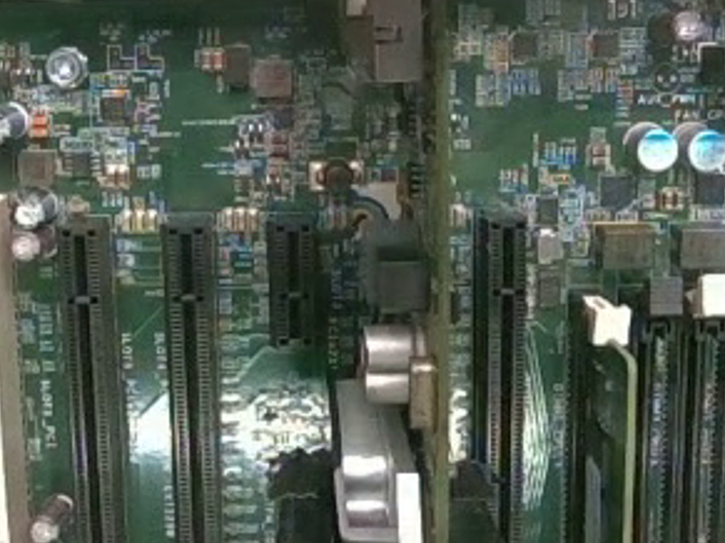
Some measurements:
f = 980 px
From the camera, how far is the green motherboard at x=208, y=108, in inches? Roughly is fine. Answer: About 7 inches.
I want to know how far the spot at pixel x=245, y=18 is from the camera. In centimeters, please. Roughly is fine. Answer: About 19 centimeters.
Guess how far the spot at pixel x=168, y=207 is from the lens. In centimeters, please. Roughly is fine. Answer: About 19 centimeters.
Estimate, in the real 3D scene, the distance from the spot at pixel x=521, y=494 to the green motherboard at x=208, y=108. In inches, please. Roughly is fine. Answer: About 4 inches.
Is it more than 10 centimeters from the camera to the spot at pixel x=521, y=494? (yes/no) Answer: Yes.
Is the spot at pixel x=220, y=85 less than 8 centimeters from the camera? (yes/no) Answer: No.
